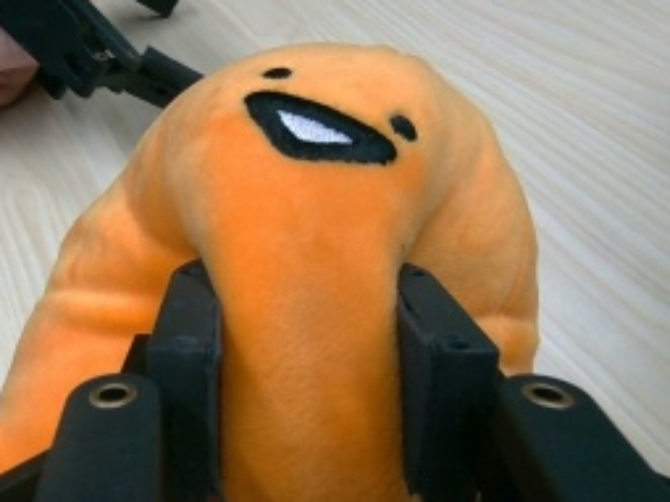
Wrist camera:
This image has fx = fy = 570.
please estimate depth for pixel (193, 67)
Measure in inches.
12.6 inches.
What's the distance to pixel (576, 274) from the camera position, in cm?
24.2 centimeters, roughly.
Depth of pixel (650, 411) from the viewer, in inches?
It's 8.3 inches away.
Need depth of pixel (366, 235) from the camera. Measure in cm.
Around 8.6 centimeters.
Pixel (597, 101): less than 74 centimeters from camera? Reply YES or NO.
YES
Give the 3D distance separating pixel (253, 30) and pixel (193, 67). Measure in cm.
I get 4.5 centimeters.
